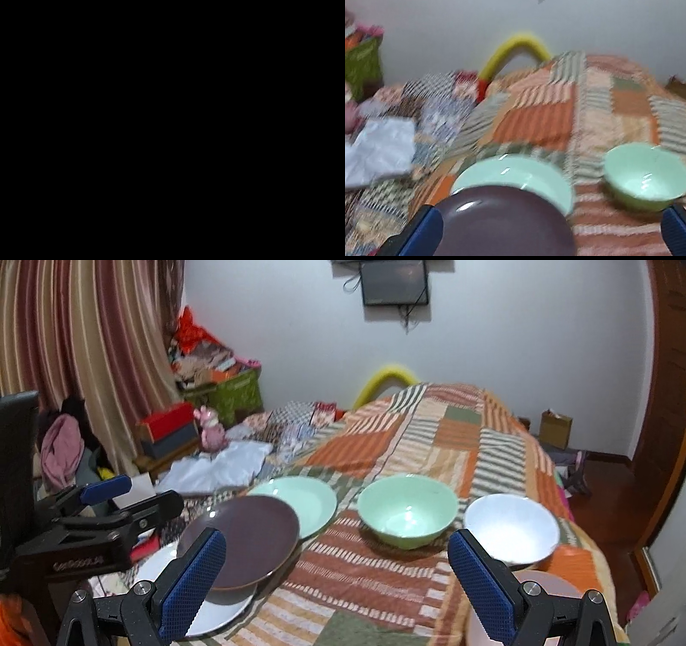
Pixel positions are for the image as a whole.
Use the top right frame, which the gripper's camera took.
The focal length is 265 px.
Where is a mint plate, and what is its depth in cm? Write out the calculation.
Position in the image: (518, 175)
Endpoints: (464, 170), (573, 191)
Span in the image = √((573 - 464)² + (191 - 170)²) = 111 px
Actual span ≈ 18.3 cm
Depth = focal length × actual span / span in the image = 265 × 18.3 / 111 = 43.7 cm
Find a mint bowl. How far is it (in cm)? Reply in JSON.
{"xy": [645, 177], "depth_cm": 44.0}
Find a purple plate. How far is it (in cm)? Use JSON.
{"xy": [501, 252], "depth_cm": 28.3}
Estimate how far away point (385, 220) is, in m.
0.518
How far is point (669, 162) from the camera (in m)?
0.426
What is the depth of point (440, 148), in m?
0.763
